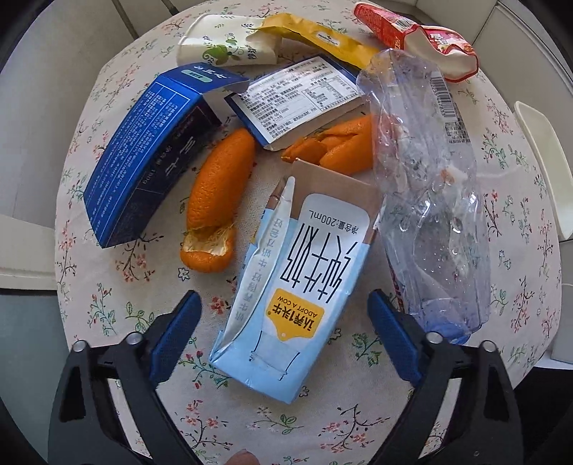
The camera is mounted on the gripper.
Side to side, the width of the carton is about 51 millimeters.
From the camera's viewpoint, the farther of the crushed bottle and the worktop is the worktop.
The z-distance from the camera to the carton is 106 millimeters.
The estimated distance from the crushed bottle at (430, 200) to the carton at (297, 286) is 79 millimeters.
